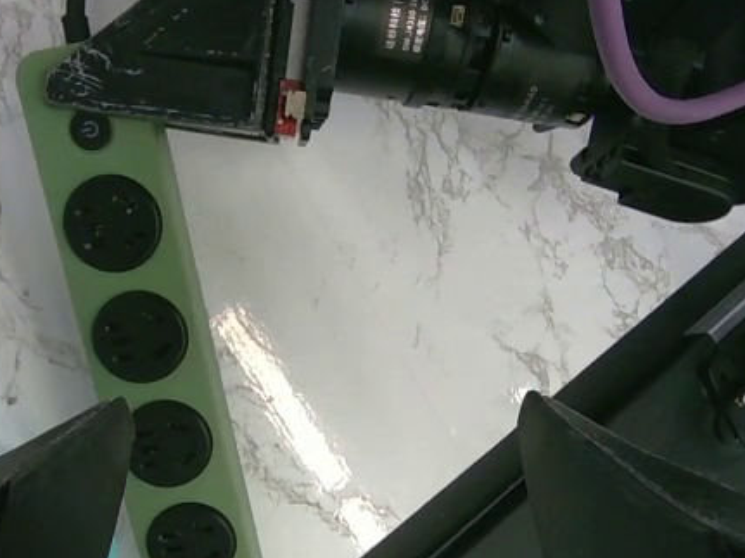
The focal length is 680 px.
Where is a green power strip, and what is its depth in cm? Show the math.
Pixel: (106, 170)
Opposite edges: (89, 357), (208, 327)
Size in pixels = sqrt((208 - 89)**2 + (357 - 327)**2) = 123 px
Physical size ~ 4.7 cm
Distance = focal length * physical size / size in pixels = 680 * 4.7 / 123 = 26.0 cm
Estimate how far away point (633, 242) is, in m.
0.438
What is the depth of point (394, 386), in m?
0.367
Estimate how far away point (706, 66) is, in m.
0.235
